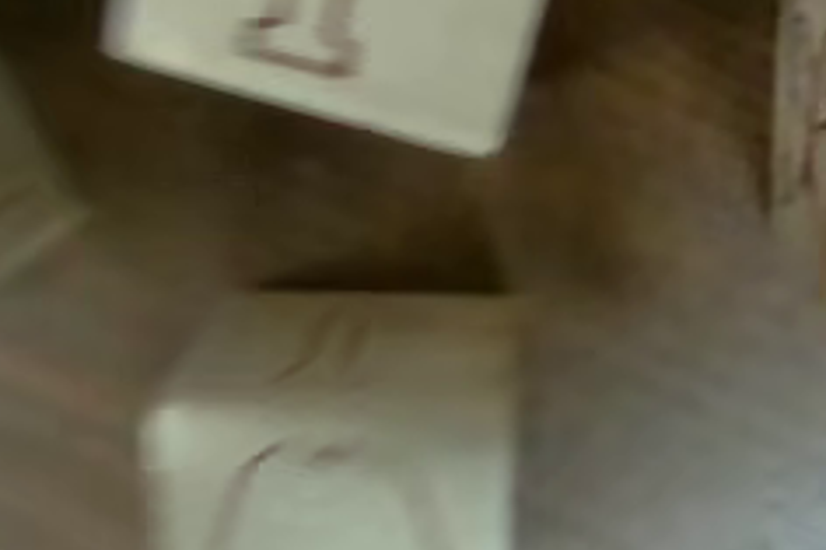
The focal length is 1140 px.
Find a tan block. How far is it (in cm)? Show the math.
Location: (337, 415)
Edge pixels: (153, 500), (510, 511)
Apparent size = √((510 − 153)² + (511 − 500)²) = 357 px
True size ≈ 3.0 cm
Depth = focal length × true size ÷ apparent size = 1140 × 3.0 ÷ 357 = 9.6 cm
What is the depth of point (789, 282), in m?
0.116
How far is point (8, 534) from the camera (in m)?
0.136
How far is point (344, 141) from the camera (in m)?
0.118
